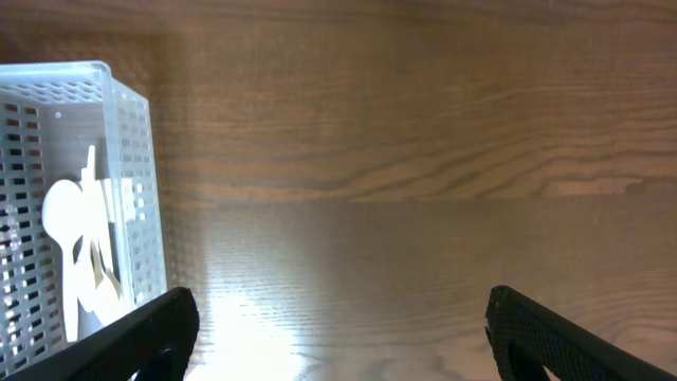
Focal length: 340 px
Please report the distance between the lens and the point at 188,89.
14.0 in from the camera.
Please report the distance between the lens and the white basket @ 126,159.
11.4 in from the camera.
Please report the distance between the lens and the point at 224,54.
14.0 in from the camera.
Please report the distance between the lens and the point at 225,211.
14.4 in from the camera.
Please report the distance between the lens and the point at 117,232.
10.6 in from the camera.
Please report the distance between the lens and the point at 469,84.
14.8 in from the camera.
